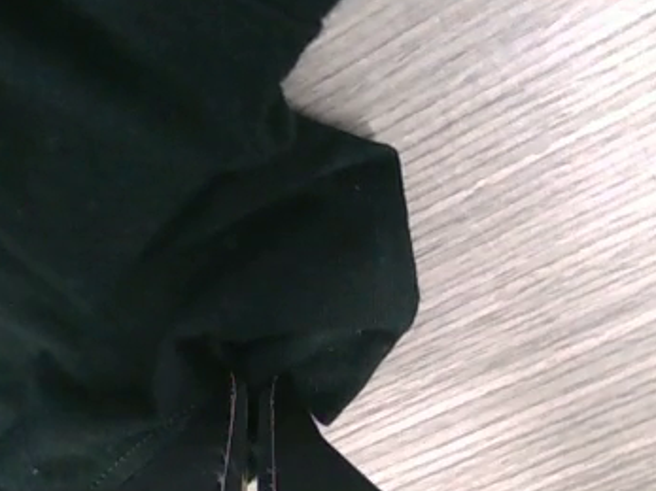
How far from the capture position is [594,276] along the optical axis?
14.3cm

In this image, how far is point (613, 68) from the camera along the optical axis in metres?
0.13

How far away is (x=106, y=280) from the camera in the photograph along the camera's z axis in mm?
139

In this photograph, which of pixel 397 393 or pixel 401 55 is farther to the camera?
pixel 397 393

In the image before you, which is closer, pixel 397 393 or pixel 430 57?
pixel 430 57

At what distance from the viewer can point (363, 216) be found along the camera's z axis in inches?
5.35

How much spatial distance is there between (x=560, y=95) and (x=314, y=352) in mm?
63

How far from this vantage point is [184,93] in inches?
5.05

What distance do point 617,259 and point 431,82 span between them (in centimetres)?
4.9

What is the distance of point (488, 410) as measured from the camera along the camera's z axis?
0.501 ft

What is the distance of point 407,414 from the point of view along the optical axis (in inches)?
6.02

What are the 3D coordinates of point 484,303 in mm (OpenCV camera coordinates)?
(30, 11, 144)

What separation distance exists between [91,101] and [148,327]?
0.04 m

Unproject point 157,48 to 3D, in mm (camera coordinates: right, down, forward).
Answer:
(-29, -33, 126)

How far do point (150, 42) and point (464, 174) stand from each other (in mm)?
59

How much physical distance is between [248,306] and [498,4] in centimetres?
6.7

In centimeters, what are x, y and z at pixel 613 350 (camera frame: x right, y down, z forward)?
(5.6, 2.1, 14.8)

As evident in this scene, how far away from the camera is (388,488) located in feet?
0.52

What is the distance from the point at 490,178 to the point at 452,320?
0.03 m

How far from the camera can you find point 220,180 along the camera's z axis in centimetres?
13.4
